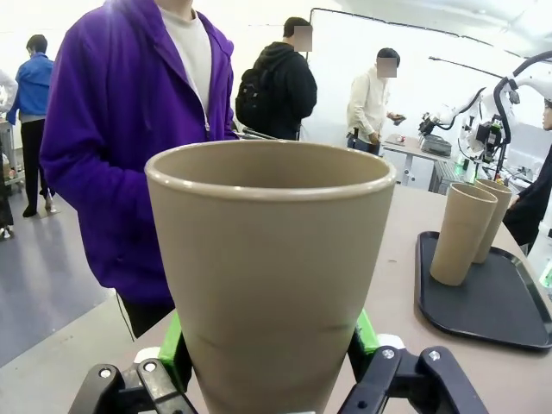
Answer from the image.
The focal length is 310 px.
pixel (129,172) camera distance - 0.506 m
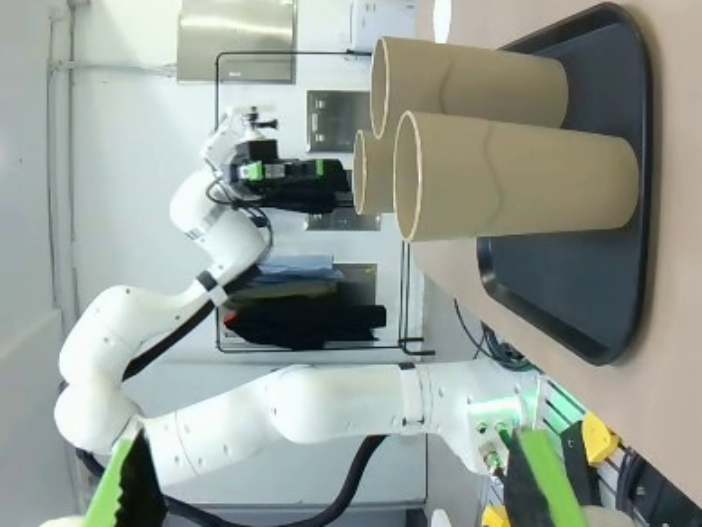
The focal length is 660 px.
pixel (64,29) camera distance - 3.831 m
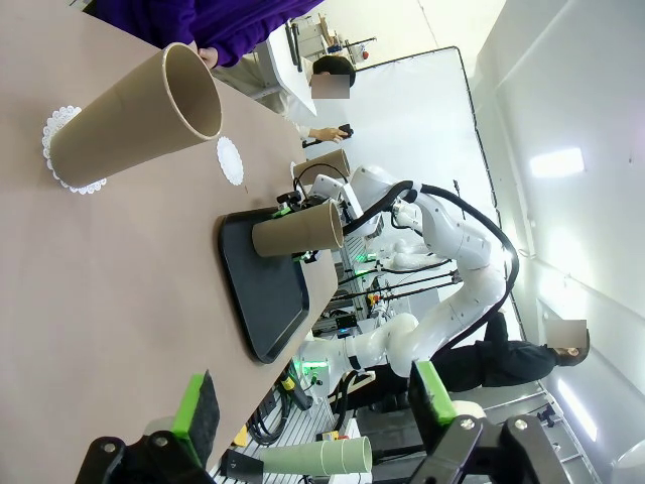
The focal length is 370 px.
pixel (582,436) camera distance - 2.411 m
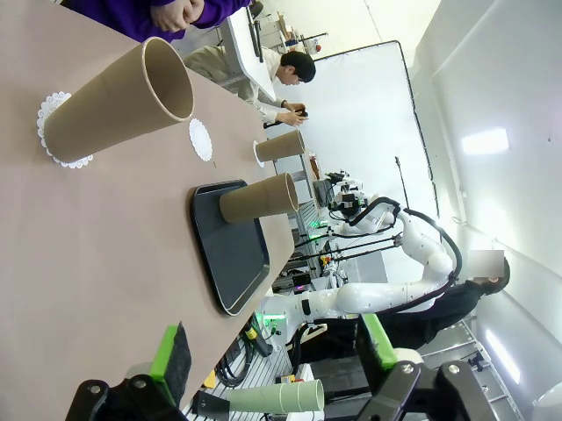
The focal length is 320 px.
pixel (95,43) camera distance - 0.359 m
